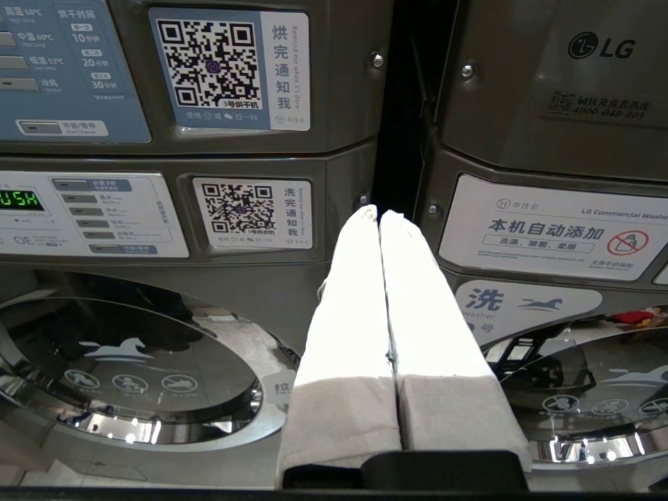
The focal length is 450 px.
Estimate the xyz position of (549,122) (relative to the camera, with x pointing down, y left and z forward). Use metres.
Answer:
(-0.088, -0.148, 0.314)

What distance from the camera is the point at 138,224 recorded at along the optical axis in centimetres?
40.2

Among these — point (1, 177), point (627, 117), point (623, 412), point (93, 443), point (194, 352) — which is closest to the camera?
point (627, 117)

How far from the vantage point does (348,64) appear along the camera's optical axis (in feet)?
1.008

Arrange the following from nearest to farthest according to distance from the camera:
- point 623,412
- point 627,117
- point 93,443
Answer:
point 627,117 → point 623,412 → point 93,443

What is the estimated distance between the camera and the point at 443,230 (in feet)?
1.377

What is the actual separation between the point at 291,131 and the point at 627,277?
0.342 metres

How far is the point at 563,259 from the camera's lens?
41.8 centimetres

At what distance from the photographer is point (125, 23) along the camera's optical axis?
27.5cm

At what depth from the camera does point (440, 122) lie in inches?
14.16

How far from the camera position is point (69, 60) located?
291 millimetres

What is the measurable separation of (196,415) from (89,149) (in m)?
0.550

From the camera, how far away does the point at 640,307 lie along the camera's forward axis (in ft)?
1.526

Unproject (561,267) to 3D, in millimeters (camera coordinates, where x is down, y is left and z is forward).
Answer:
(16, -213, 427)

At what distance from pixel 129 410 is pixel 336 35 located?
0.693 meters

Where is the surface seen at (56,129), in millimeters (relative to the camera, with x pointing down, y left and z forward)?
(-87, 200, 330)

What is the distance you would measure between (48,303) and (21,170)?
261mm

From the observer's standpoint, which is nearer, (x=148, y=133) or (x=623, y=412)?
(x=148, y=133)

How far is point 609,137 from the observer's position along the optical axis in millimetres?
318

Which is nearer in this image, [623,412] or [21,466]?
[623,412]

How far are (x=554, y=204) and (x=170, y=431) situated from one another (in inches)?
28.17

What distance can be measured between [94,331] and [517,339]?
0.531 meters

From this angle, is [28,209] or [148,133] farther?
[28,209]
